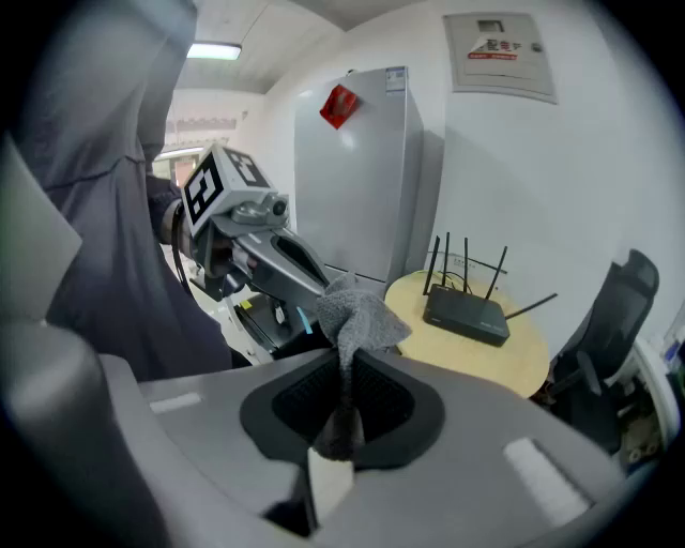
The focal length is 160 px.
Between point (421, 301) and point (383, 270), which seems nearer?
point (421, 301)

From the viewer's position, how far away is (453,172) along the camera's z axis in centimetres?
59.7

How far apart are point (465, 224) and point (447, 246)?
0.31m

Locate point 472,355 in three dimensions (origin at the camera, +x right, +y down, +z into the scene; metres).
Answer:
(0.314, 0.211, 0.306)

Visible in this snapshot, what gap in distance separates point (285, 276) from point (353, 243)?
571 millimetres

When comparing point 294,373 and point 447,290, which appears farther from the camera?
point 447,290

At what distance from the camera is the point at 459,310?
1.298 ft

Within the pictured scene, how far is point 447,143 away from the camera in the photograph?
561 millimetres

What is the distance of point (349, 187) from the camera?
23.71 inches

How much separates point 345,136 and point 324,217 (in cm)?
35.4

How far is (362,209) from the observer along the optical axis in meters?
0.61

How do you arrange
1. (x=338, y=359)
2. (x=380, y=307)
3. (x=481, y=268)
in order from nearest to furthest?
(x=338, y=359) → (x=380, y=307) → (x=481, y=268)

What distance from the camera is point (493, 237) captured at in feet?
1.84

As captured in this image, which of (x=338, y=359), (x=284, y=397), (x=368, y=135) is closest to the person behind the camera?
(x=284, y=397)

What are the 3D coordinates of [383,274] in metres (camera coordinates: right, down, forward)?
(0.165, 0.020, 0.665)

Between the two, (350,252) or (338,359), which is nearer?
(338,359)

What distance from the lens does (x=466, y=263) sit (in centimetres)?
46.4

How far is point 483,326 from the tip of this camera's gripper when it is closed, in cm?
44.7

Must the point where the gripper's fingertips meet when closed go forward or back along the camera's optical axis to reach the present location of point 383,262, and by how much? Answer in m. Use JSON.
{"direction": "forward", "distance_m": 0.538}

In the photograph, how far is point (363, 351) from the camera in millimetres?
98

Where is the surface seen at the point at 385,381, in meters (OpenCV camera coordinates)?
(0.020, 0.055, 0.068)

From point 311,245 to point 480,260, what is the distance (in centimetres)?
83.6

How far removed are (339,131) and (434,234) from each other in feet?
2.13

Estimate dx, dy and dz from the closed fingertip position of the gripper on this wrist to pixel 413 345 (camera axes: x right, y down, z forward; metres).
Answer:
(0.174, 0.129, 0.244)

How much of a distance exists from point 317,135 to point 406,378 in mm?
825

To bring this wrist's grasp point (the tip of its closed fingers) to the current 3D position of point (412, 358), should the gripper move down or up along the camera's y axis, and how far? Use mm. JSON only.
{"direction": "down", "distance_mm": 144}

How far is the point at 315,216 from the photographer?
0.75 meters
